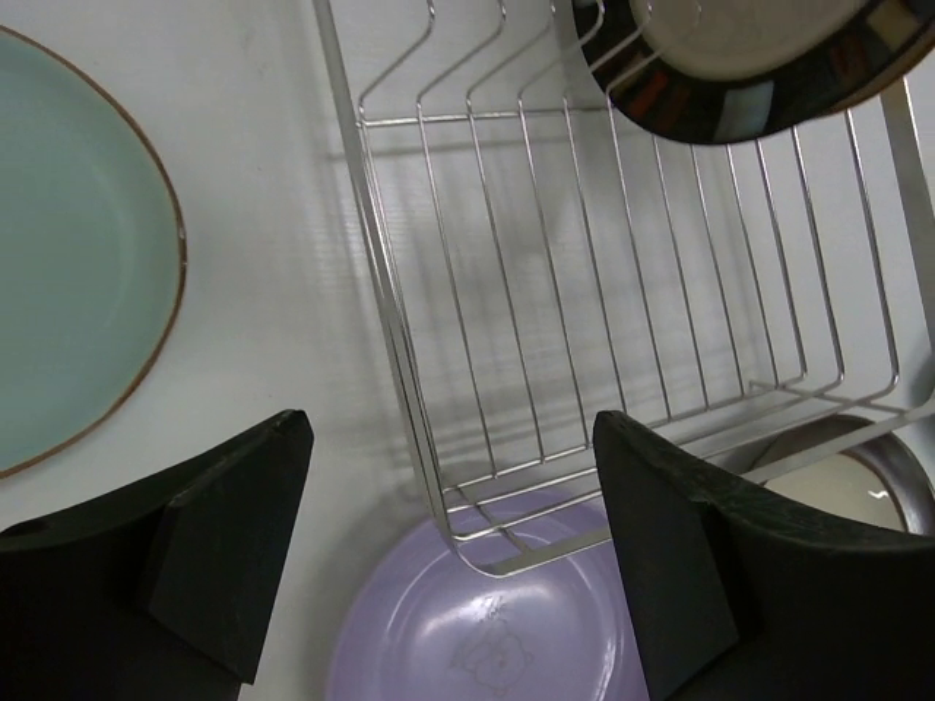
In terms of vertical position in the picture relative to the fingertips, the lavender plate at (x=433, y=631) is further down.
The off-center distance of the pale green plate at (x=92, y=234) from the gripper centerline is 6.6 in to the left.
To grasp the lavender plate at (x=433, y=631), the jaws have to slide left.
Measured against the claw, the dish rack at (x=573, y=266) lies right.
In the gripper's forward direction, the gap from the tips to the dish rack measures 7.2 in.
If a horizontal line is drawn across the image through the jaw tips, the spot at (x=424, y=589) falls below it.
